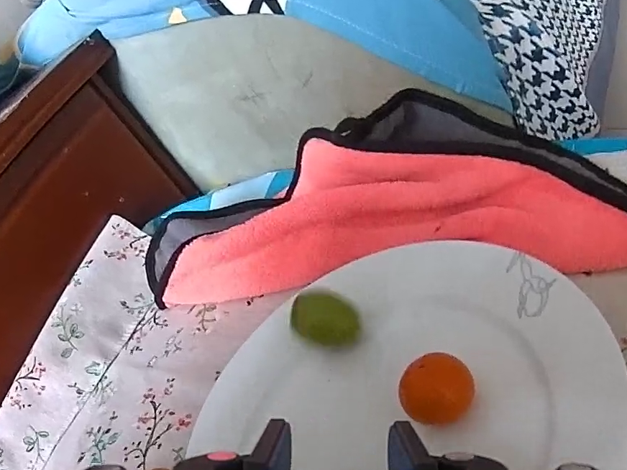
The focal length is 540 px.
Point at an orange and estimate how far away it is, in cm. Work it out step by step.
Position in the image: (435, 389)
Endpoints: (398, 388), (474, 388)
Size in pixels = 474 − 398 = 76 px
Actual size ≈ 3.0 cm
Distance = focal length × actual size / size in pixels = 540 × 3.0 / 76 = 21.3 cm
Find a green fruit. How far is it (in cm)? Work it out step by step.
Position in the image: (323, 318)
Endpoints: (292, 305), (360, 332)
Size in pixels = √((360 − 292)² + (332 − 305)²) = 73 px
Actual size ≈ 3.6 cm
Distance = focal length × actual size / size in pixels = 540 × 3.6 / 73 = 26.6 cm
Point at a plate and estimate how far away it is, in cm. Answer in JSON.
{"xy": [539, 351], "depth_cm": 20.6}
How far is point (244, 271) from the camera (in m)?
0.331
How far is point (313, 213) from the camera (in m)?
0.307
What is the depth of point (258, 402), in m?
0.267
